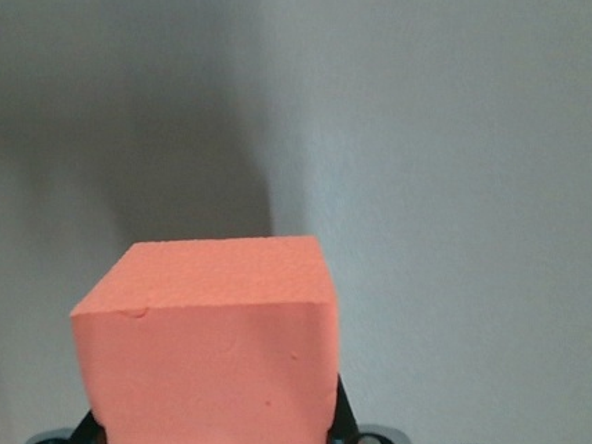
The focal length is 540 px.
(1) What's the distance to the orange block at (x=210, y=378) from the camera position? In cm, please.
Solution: 12.3 centimetres
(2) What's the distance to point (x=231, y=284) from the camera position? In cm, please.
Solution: 13.2 centimetres
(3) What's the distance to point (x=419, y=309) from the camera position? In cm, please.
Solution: 26.0 centimetres
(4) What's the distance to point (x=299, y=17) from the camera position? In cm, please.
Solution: 23.6 centimetres
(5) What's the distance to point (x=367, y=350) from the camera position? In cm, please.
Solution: 25.9 centimetres
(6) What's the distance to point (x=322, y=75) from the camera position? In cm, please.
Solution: 24.1 centimetres
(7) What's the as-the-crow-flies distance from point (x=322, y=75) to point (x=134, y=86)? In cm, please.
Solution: 8.4 centimetres
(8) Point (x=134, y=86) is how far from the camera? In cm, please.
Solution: 23.0 centimetres
